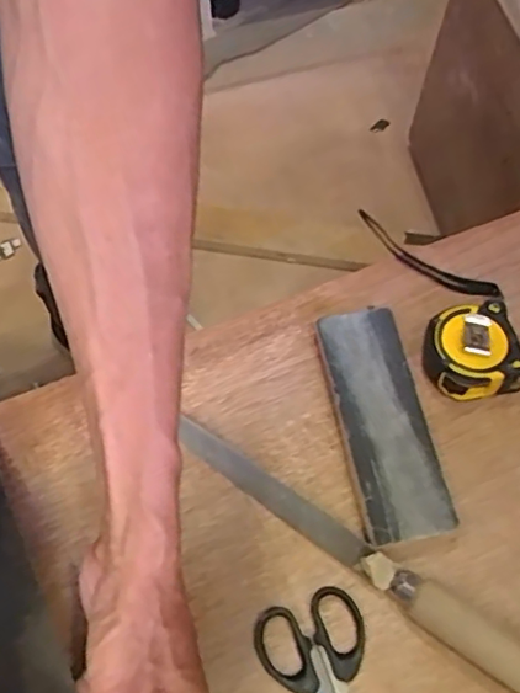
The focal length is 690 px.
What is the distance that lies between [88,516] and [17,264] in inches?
26.54

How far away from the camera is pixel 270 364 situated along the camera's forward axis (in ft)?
1.762

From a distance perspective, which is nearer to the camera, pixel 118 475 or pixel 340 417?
pixel 118 475

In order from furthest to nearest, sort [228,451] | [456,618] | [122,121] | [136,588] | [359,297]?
[359,297] → [228,451] → [456,618] → [136,588] → [122,121]

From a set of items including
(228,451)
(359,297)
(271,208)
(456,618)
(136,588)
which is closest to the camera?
(136,588)

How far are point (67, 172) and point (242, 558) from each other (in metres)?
0.282

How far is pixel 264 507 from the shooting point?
0.469 m

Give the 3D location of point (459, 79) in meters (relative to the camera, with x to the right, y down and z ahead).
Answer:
(0.280, -0.375, 0.980)

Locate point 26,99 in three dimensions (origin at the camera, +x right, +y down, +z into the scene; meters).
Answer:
(-0.089, -0.095, 0.275)

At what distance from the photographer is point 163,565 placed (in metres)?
0.328

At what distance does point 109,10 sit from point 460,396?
1.189ft

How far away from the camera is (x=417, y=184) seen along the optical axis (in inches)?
46.57

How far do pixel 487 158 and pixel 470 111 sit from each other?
0.091 meters

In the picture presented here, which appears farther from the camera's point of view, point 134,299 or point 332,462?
point 332,462

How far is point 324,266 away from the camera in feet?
3.401

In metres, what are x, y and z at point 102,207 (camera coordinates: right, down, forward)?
(-0.062, -0.055, 0.281)

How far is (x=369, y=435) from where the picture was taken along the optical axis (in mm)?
478

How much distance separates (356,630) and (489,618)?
0.082 m

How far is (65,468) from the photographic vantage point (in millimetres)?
483

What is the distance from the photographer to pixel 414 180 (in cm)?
119.7

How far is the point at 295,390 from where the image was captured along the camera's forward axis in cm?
52.2

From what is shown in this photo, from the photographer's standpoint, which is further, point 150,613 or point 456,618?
point 456,618

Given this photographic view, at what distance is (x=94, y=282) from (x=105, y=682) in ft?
0.592
